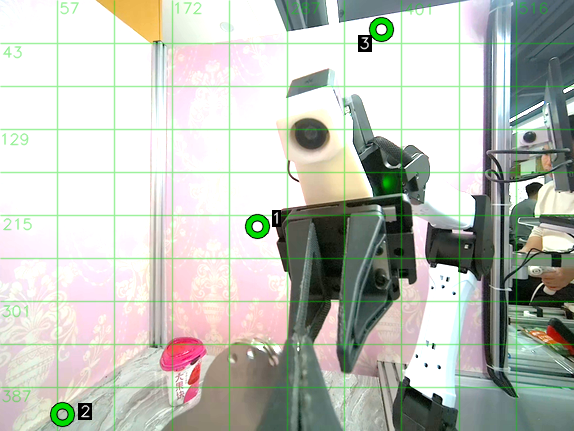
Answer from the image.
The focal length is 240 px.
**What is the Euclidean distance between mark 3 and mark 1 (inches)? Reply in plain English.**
Mark 3 and mark 1 sit about 25.5 inches from each other.

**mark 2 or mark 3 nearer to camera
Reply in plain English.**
Between mark 2 and mark 3, the one more in the foreground is mark 2.

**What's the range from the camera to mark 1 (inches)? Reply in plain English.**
The z-distance from the camera to mark 1 is 30.6 inches.

